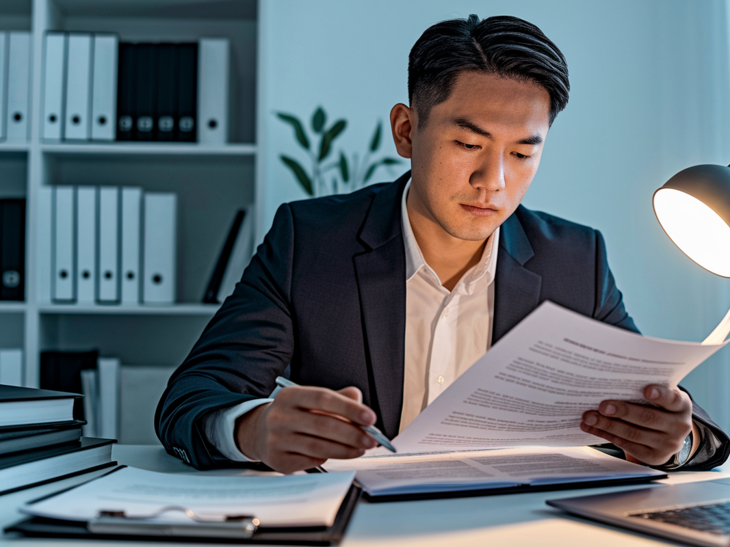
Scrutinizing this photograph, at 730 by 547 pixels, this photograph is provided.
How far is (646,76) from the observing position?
2.50 m

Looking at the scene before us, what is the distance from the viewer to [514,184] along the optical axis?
1.10 metres

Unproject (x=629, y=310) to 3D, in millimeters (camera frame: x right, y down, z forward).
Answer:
(1038, 146, 2487)

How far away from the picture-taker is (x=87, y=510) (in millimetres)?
549

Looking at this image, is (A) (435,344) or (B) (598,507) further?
(A) (435,344)

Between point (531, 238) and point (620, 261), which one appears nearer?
point (531, 238)

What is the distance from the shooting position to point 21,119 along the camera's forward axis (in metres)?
2.07

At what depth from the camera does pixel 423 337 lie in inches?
49.0

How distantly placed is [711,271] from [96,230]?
1774mm

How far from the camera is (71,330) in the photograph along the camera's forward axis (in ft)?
7.76

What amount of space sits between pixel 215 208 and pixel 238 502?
1.92 m

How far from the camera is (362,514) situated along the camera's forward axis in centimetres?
62

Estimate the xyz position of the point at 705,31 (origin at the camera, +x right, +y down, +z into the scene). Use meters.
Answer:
(1.24, -0.89, 2.31)

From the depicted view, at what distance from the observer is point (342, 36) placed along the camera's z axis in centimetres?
252

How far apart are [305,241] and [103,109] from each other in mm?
1185

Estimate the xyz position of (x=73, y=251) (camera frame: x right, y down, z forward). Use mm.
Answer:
(-917, -68, 2048)

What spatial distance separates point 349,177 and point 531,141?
141 cm

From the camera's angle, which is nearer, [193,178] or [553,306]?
[553,306]

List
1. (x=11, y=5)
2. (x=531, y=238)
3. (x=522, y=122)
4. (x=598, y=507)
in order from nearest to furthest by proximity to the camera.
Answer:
(x=598, y=507), (x=522, y=122), (x=531, y=238), (x=11, y=5)

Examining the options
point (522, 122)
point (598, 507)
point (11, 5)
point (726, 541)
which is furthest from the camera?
point (11, 5)

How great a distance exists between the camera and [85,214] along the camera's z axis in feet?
6.72

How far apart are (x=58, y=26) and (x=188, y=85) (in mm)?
570

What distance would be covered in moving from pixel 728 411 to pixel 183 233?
6.46 ft
